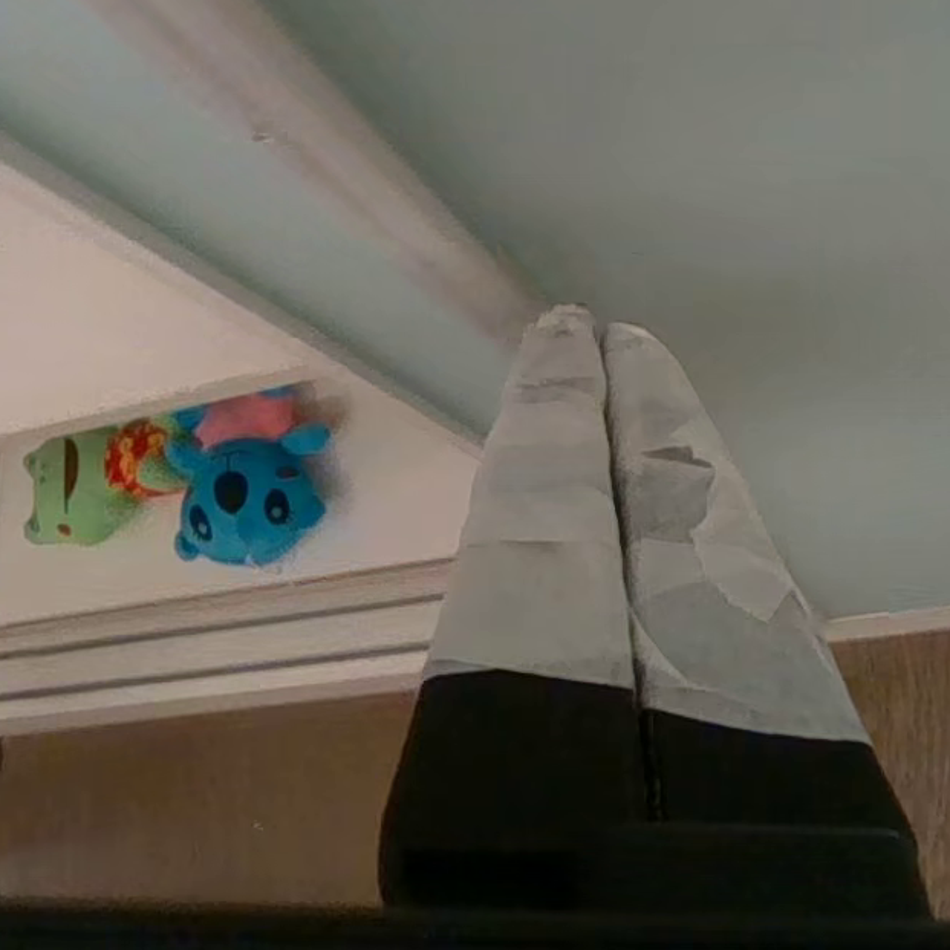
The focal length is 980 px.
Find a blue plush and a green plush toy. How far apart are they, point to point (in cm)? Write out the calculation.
Blue plush: at (248, 511), depth ≈ 87.4 cm
Green plush toy: at (100, 470), depth ≈ 95.0 cm
Difference in the image plane ≈ 16.8 cm
Depth difference = 95.0 - 87.4 = 7.6 cm
Distance = √(difference in the image plane² + depth difference²) = √(16.8² + 7.6²) = 18.4 cm
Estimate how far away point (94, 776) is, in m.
1.039
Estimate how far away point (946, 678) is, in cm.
80.2
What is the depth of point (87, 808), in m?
1.030
